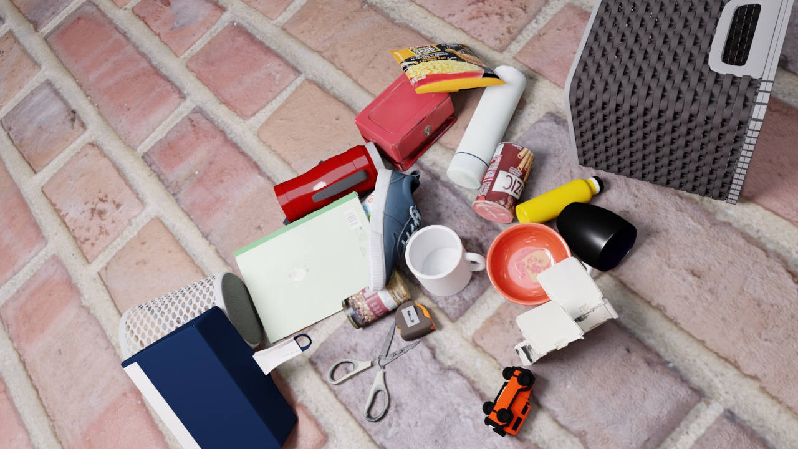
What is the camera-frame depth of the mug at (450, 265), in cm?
92.7
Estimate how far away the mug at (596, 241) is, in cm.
88.7
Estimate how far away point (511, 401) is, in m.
0.803
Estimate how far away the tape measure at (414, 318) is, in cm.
93.1
